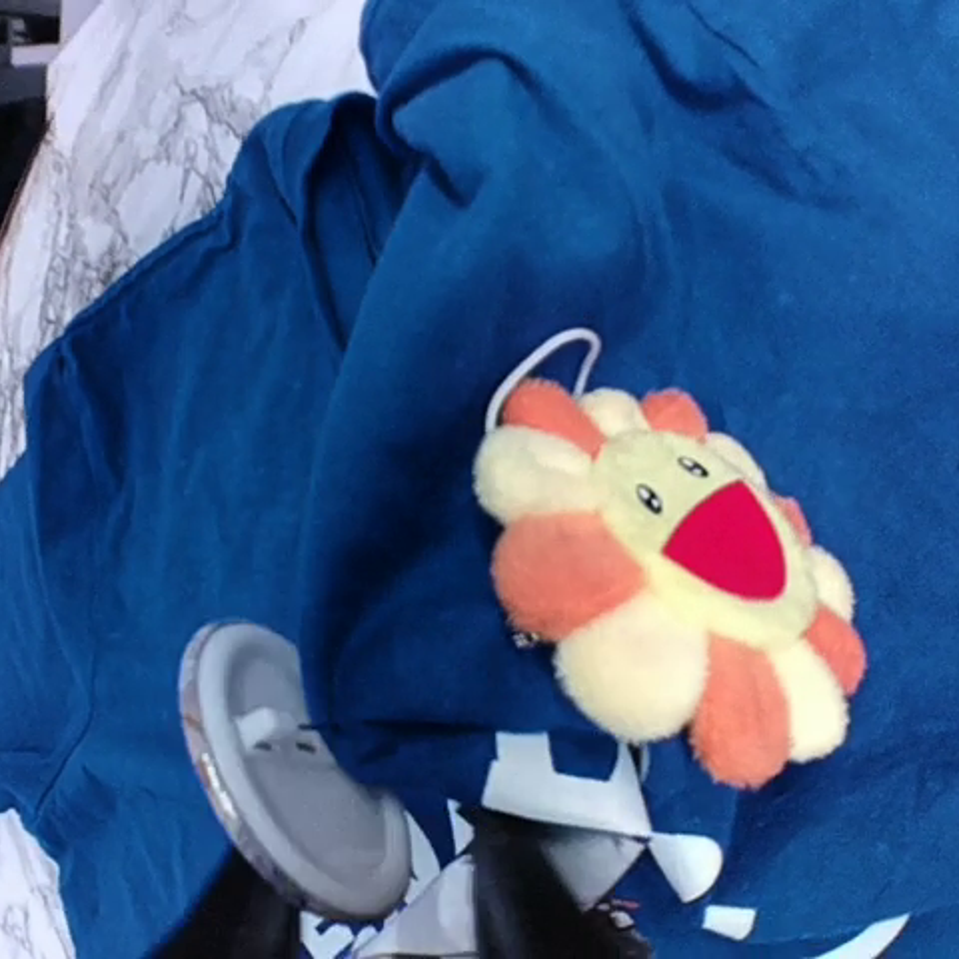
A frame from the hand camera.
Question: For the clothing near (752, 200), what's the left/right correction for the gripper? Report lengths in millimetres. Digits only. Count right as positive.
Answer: 74

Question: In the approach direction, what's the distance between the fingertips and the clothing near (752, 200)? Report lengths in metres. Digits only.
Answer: 0.069

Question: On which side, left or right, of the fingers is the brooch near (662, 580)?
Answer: right

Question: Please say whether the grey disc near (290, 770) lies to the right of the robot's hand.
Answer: no

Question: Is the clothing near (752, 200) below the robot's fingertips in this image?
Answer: no

